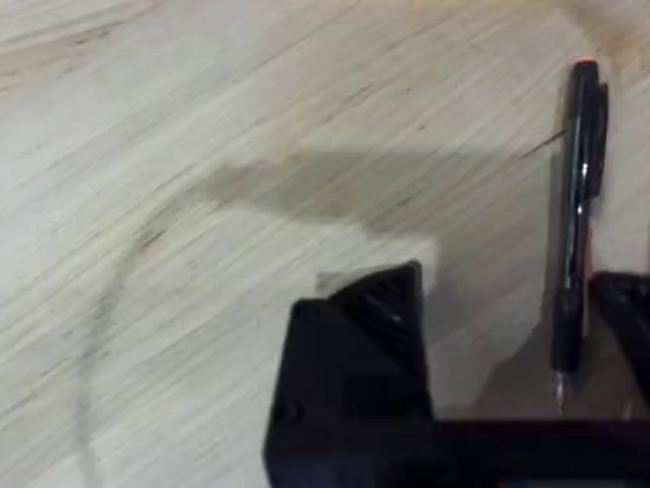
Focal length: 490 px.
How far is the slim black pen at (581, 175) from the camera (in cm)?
20.1
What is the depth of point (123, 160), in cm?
20.4
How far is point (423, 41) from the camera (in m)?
0.208
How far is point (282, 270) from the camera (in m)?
0.205
